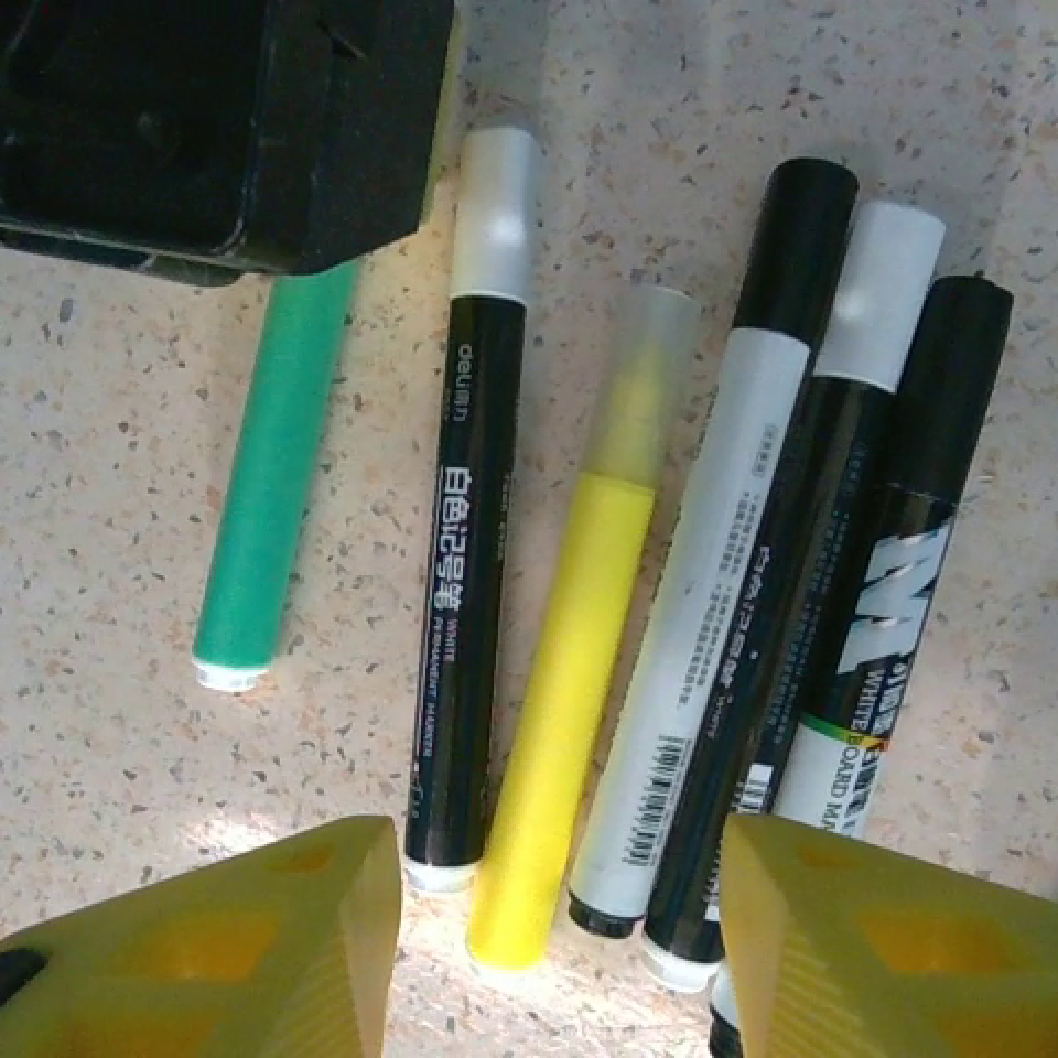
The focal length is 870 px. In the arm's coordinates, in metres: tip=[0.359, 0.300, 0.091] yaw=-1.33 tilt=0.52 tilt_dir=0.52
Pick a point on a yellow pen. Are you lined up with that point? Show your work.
Yellow pen: at (578, 662)
Spot straight below the gripper: (611, 740)
Offset right in the image: about -0.006 m
Offset up in the image: about 0.015 m
Image right, in the arm's axes = (cos(yaw), sin(yaw)) = (cos(-1.33), sin(-1.33)) = (0.238, -0.971)
Image up, in the arm's axes = (-sin(yaw), cos(yaw)) = (0.971, 0.238)
Move = offset right * image right + offset up * image up = -0.006 * (0.238, -0.971) + 0.015 * (0.971, 0.238) = (0.013, 0.009) m
Goal = tip + move = (0.359, 0.300) + (0.013, 0.009) = (0.372, 0.309) m
Length of the move = sqrt(0.013^2 + 0.009^2) = 0.016 m
Lined up (within 0.02 m)? 0.016 < 0.02, so yes
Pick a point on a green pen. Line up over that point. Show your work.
Green pen: at (278, 474)
Spot straight below the gripper: (611, 740)
Offset right in the image: about -0.064 m
Offset up in the image: about 0.051 m
Image right, in the arm's axes = (cos(yaw), sin(yaw)) = (cos(-1.33), sin(-1.33)) = (0.238, -0.971)
Image up, in the arm's axes = (-sin(yaw), cos(yaw)) = (0.971, 0.238)
Move = offset right * image right + offset up * image up = -0.064 * (0.238, -0.971) + 0.051 * (0.971, 0.238) = (0.034, 0.074) m
Goal = tip + move = (0.359, 0.300) + (0.034, 0.074) = (0.393, 0.374) m
Length of the move = sqrt(0.034^2 + 0.074^2) = 0.081 m
Lined up to begin with (within 0.02 m)? 0.081 >= 0.02, so no
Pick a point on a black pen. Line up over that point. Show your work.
Black pen: at (450, 574)
Spot straight below the gripper: (611, 740)
Offset right in the image: about -0.029 m
Offset up in the image: about 0.031 m
Image right, in the arm's axes = (cos(yaw), sin(yaw)) = (cos(-1.33), sin(-1.33)) = (0.238, -0.971)
Image up, in the arm's axes = (-sin(yaw), cos(yaw)) = (0.971, 0.238)
Move = offset right * image right + offset up * image up = -0.029 * (0.238, -0.971) + 0.031 * (0.971, 0.238) = (0.023, 0.036) m
Goal = tip + move = (0.359, 0.300) + (0.023, 0.036) = (0.382, 0.336) m
Length of the move = sqrt(0.023^2 + 0.036^2) = 0.043 m
Lined up to begin with (within 0.02 m)? 0.043 >= 0.02, so no
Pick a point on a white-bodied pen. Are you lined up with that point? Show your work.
White-bodied pen: at (708, 640)
Spot straight below the gripper: (611, 740)
Offset right in the image: about 0.018 m
Offset up in the image: about 0.018 m
Image right, in the arm's axes = (cos(yaw), sin(yaw)) = (cos(-1.33), sin(-1.33)) = (0.238, -0.971)
Image up, in the arm's axes = (-sin(yaw), cos(yaw)) = (0.971, 0.238)
Move = offset right * image right + offset up * image up = 0.018 * (0.238, -0.971) + 0.018 * (0.971, 0.238) = (0.022, -0.013) m
Goal = tip + move = (0.359, 0.300) + (0.022, -0.013) = (0.381, 0.287) m
Length of the move = sqrt(0.022^2 + (-0.013)^2) = 0.026 m
Lined up (within 0.02 m)? 0.026 >= 0.02, so no
